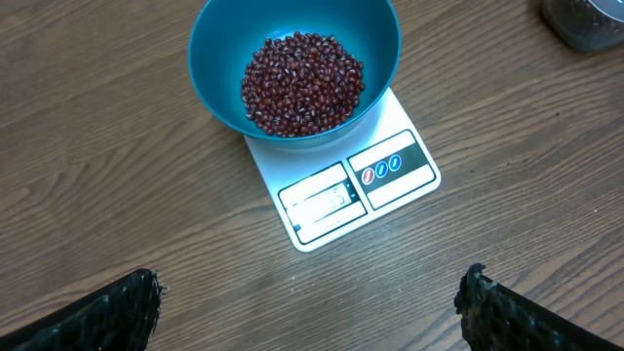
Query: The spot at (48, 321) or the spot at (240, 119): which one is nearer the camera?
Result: The spot at (48, 321).
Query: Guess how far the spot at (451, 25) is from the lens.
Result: 35.6 cm.
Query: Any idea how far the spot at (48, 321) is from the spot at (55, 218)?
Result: 34.5 cm.
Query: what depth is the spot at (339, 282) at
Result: 29.1 cm.
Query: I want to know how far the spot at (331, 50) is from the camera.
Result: 30.7 cm.
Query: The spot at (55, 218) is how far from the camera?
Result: 32.9 cm.
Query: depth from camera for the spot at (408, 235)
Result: 29.7 cm.
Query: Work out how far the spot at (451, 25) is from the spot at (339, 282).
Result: 30.6 cm.
